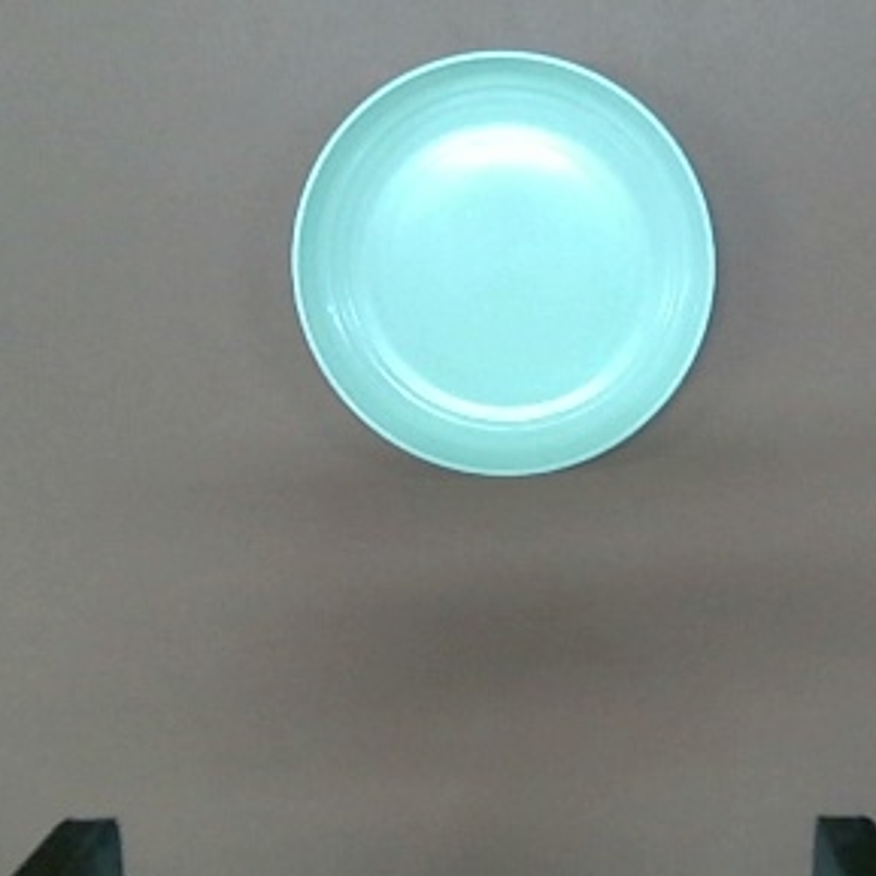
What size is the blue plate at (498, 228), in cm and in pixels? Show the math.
True size ≈ 19.6 cm
Edges: (504, 53), (504, 474)
Apparent size = 474 - 53 = 421 px
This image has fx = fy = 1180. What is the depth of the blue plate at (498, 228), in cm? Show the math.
Depth = focal length * true size / apparent size = 1180 * 19.6 / 421 = 54.9 cm
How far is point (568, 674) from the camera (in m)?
0.607
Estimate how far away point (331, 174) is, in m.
0.546
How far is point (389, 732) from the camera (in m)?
0.615
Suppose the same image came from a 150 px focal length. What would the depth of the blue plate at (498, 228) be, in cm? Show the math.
Depth = focal length * true size / apparent size = 150 * 19.6 / 421 = 7.0 cm
